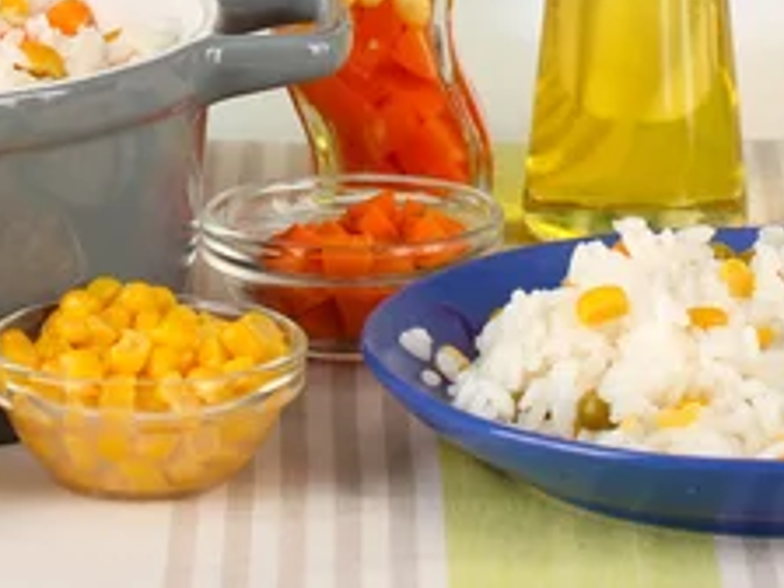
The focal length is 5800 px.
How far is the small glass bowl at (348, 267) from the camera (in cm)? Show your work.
Edges: (195, 243), (501, 243)
Physical size ≈ 8.0 cm
Size in the image = 501 - 195 = 306 px
Depth = focal length × physical size / size in the image = 5800 × 8.0 / 306 = 151.6 cm
